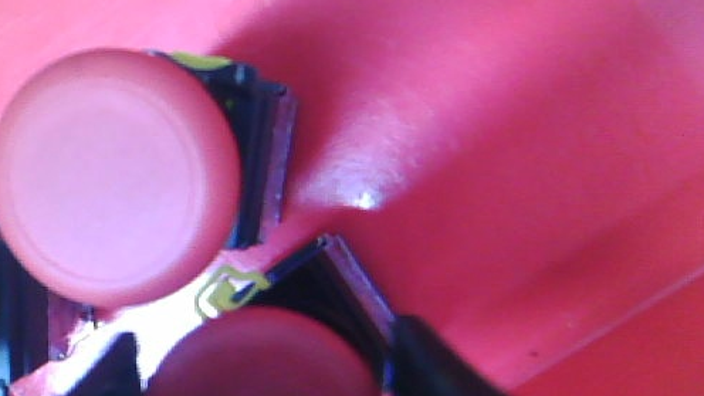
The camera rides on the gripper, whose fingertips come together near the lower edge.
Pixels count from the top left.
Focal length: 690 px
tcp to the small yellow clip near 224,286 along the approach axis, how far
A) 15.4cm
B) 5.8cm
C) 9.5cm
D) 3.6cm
B) 5.8cm
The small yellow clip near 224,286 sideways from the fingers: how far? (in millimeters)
11mm left.
